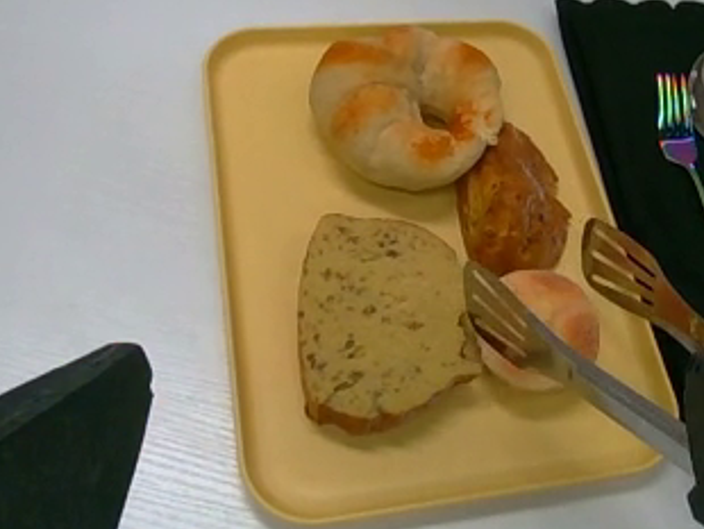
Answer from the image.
<question>Along the viewing direction, how far away is point <148, 116>?
A. 0.522 metres
B. 1.146 metres</question>
<answer>A</answer>
<question>Let me know the depth of point <85, 219>.
A. 0.221 metres
B. 2.308 metres
C. 1.056 metres
D. 0.484 metres</question>
<answer>D</answer>
<question>the depth at point <132, 427>?
A. 0.606 metres
B. 0.301 metres
C. 0.150 metres</question>
<answer>C</answer>
<question>Need depth of point <28, 362> from the camera.
A. 0.224 metres
B. 0.440 metres</question>
<answer>B</answer>
<question>what is distance of point <344, 405> to the camera
A. 0.628 metres
B. 0.411 metres</question>
<answer>B</answer>
<question>Could you check if point <42, 441> is closer to the camera than 0.3 metres?
A. Yes
B. No</question>
<answer>A</answer>
